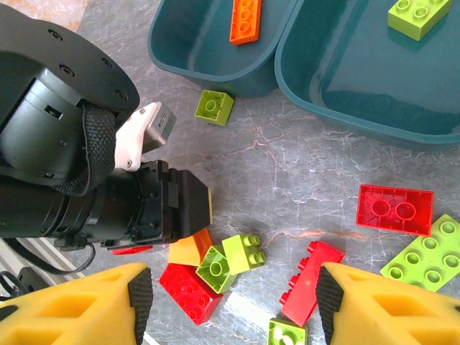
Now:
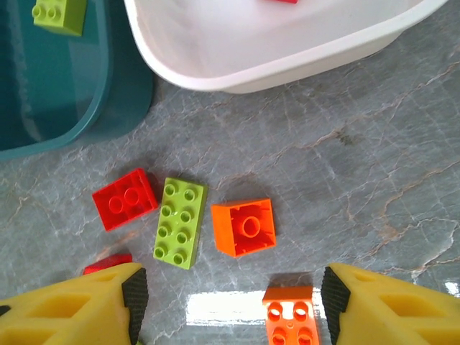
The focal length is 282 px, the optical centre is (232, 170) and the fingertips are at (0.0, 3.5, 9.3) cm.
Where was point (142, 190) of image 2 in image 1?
[424, 213]
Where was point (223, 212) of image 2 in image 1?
out of view
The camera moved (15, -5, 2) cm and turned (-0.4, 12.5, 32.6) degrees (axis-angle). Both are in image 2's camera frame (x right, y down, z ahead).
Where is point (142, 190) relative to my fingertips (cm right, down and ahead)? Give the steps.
In image 1: (424, 213)
Lens distortion: small
Without the rotation = (424, 213) rotated by (0.4, -12.5, -32.6) degrees = (340, 124)
Disparity in x = 340 - 142 = 198 px
Pixels from centre = 340 - 232 = 108 px
Depth = (focal length × move right - pixels from centre × move ahead) / disparity = (282 × 15 - 108 × 2) / 198 = (4230 - 216) / 198 = 4014 / 198 = 20.3 cm
Right of the camera = (x - centre x) × depth / focal length = (142 - 232) × 20.3 / 282 = -6.5 cm
Down from the camera = (y - centre y) × depth / focal length = (190 - 170) × 20.3 / 282 = 1.4 cm
From the fingertips = (right, down, depth) - fingertips = (-6.5, 1.4, 20.3) - (0.0, 3.5, 9.3) = (-6.5, -2.1, 11.0) cm
Between the fingers? no
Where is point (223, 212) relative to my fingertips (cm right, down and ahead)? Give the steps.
In image 1: out of view, so can't triangulate
Depth by eye ≈ 17.7 cm
Right of the camera = (x - centre x) × depth / focal length = (223 - 232) × 17.7 / 282 = -0.6 cm
Down from the camera = (y - centre y) × depth / focal length = (212 - 170) × 17.7 / 282 = 2.6 cm
From the fingertips = (right, down, depth) - fingertips = (-0.6, 2.6, 17.7) - (0.0, 3.5, 9.3) = (-0.6, -0.9, 8.4) cm
Between the fingers? no
